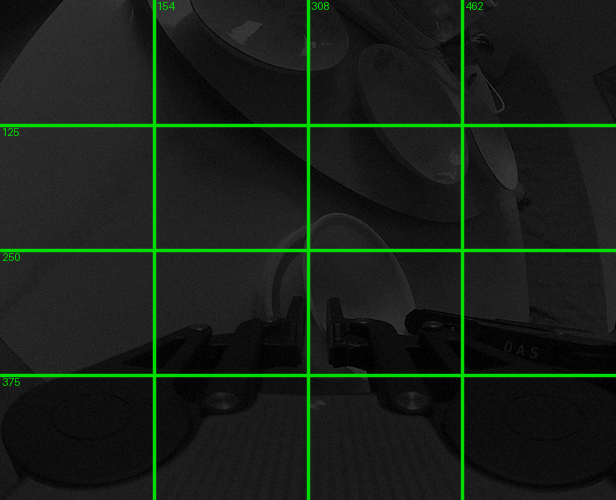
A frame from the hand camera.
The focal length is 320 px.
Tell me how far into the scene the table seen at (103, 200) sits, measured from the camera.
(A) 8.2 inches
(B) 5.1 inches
A
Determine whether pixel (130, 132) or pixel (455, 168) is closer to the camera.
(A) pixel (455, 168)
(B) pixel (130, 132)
B
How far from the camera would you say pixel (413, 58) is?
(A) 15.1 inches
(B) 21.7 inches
A
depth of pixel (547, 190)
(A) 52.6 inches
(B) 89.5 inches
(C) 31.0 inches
A
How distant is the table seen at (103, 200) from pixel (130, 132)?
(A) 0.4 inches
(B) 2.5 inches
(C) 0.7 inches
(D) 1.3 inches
B
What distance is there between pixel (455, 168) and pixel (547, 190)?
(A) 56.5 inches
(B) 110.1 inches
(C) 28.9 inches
A
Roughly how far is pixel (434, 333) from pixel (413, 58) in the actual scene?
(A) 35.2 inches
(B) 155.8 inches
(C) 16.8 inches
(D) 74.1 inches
C
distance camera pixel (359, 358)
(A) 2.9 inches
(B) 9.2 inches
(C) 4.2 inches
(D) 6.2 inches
C
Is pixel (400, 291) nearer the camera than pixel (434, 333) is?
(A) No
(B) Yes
A
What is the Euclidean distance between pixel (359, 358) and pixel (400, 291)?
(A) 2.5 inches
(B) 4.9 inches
B
